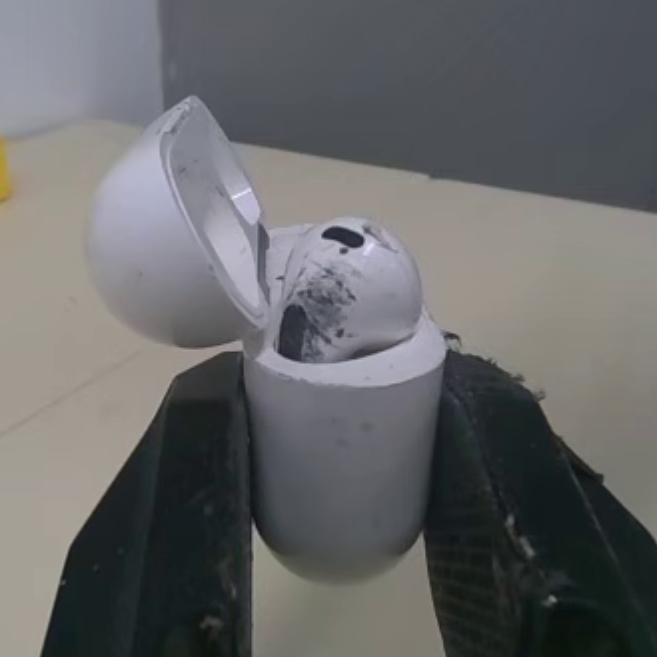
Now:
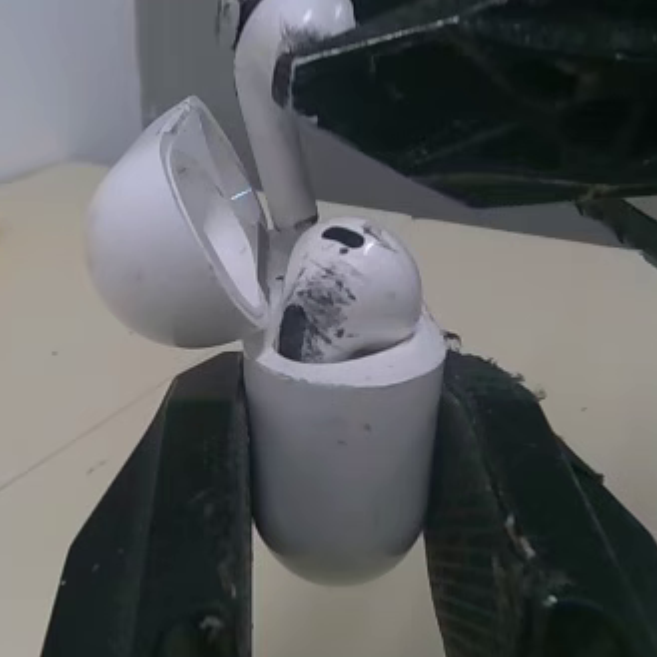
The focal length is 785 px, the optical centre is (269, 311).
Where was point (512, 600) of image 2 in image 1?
on the gripper
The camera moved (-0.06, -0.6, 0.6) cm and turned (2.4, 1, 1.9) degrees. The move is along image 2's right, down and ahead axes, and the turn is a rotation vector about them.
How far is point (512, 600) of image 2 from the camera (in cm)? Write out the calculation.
In image 1: it moves with the camera, so can't triangulate
Estimated depth: about 6.2 cm
